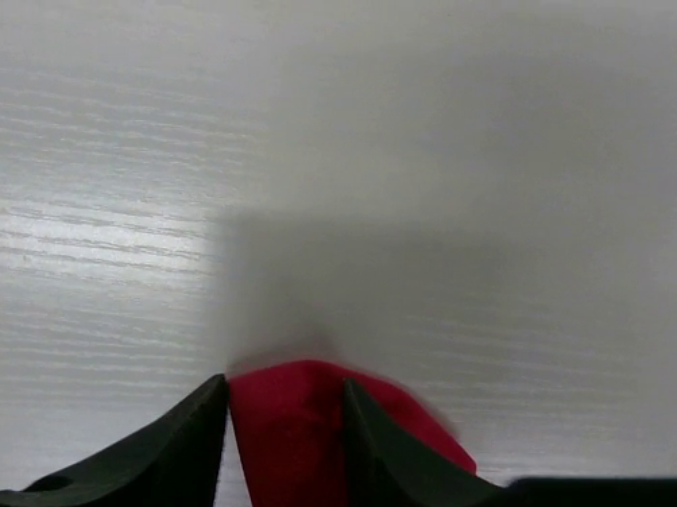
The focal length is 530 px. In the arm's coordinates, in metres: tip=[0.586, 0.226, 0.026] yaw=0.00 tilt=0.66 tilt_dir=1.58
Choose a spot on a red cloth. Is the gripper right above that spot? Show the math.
Red cloth: at (286, 405)
Spot straight below the gripper: (282, 387)
Gap right in the image: about 0.001 m
Gap up in the image: about -0.003 m
Image right, in the arm's axes = (cos(yaw), sin(yaw)) = (cos(0.00), sin(0.00)) = (1.000, 0.000)
Image up, in the arm's axes = (-sin(yaw), cos(yaw)) = (0.000, 1.000)
Move = gap right * image right + gap up * image up = 0.001 * (1.000, 0.000) + (-0.003) * (0.000, 1.000) = (0.001, -0.003) m
Target = tip + move = (0.586, 0.226) + (0.001, -0.003) = (0.587, 0.223) m
Length of the move = sqrt(0.001^2 + (-0.003)^2) = 0.003 m
Lined up (within 0.02 m)? 0.003 < 0.02, so yes
